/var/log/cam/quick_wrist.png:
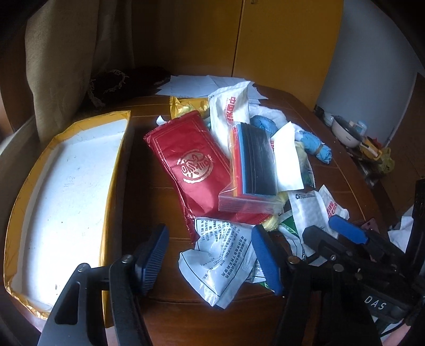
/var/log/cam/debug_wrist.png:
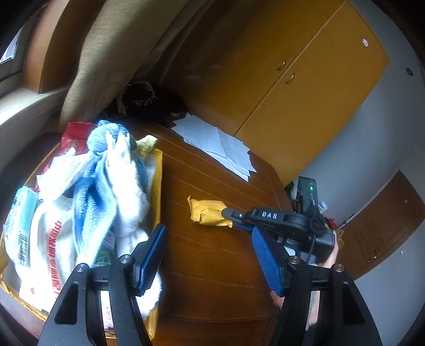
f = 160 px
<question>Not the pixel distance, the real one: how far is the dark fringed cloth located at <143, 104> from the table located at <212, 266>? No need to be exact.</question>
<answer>Straight line: 45 centimeters.</answer>
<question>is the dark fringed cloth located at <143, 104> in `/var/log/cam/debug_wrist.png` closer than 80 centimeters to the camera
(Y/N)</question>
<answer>Y</answer>
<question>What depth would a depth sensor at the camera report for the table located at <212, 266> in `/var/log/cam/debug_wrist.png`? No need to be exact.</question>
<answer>The camera is 24 centimeters from the table located at <212, 266> in `/var/log/cam/debug_wrist.png`.</answer>
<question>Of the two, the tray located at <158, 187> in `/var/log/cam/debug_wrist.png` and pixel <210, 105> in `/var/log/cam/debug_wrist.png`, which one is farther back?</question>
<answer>Pixel <210, 105> in `/var/log/cam/debug_wrist.png` is further.</answer>
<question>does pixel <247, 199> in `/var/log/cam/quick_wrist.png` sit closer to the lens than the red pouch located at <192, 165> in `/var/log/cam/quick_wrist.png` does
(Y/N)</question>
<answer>Y</answer>
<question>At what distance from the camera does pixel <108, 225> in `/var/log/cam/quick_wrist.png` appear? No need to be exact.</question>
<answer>I'd say 11 centimeters.</answer>
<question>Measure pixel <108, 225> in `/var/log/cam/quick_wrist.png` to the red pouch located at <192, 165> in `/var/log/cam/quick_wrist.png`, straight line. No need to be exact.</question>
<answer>Roughly 10 centimeters in a straight line.</answer>
